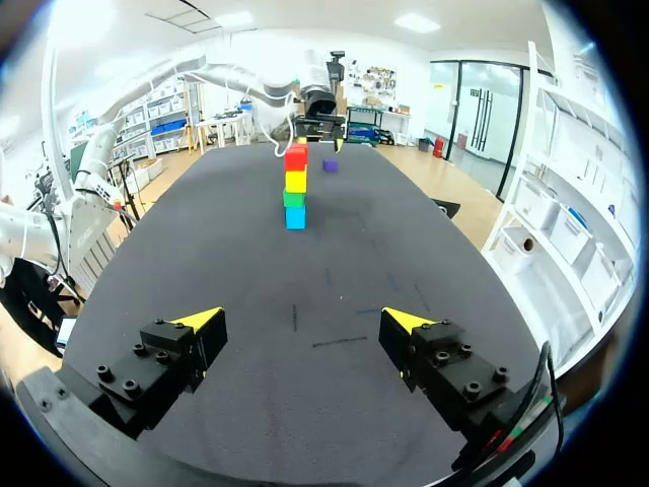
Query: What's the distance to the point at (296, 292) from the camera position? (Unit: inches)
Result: Its depth is about 9.8 in.
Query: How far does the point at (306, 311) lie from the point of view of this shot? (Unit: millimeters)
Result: Depth: 229 mm.
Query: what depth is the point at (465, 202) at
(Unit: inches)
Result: Approximately 88.9 in.
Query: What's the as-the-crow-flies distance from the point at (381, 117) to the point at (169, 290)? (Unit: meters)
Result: Approximately 4.964 m.
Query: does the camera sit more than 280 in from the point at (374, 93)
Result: no
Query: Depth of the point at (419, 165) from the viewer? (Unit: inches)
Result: I'd say 126.8 in.
